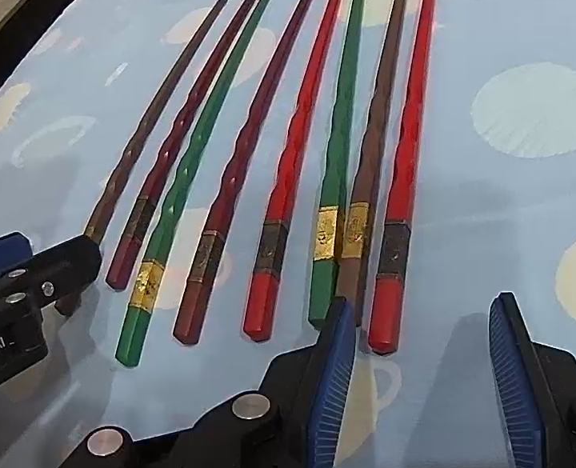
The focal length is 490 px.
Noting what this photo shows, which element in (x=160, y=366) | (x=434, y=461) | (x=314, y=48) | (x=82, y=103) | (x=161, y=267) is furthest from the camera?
(x=82, y=103)

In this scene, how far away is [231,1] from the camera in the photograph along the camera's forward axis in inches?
11.18

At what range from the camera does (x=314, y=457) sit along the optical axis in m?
0.08

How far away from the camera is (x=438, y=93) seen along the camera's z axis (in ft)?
0.57

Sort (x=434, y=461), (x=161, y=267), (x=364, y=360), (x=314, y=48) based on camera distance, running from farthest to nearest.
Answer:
1. (x=314, y=48)
2. (x=161, y=267)
3. (x=364, y=360)
4. (x=434, y=461)

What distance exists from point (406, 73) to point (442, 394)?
0.13m

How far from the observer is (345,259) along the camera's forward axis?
0.15 meters

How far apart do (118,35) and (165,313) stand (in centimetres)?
24.1

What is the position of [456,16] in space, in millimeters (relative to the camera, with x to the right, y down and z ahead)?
(71, -97, 195)

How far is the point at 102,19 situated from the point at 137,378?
31.4 cm

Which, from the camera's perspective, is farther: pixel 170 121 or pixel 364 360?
pixel 170 121

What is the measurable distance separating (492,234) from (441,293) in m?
0.02

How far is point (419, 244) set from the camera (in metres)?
0.14

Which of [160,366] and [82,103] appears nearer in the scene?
[160,366]

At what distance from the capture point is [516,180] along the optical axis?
5.58 inches

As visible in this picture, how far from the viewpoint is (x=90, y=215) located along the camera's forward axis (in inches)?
8.76

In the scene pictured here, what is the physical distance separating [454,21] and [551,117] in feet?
0.24

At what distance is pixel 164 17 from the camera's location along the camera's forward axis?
0.31 meters

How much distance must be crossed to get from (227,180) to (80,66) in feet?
0.70

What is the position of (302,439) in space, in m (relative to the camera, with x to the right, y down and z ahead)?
(0.001, 0.034, 0.078)

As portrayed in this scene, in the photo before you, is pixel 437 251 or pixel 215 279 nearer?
pixel 437 251

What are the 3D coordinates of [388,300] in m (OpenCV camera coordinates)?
(0.028, 0.019, 0.137)

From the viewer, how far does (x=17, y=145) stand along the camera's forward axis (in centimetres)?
30.3
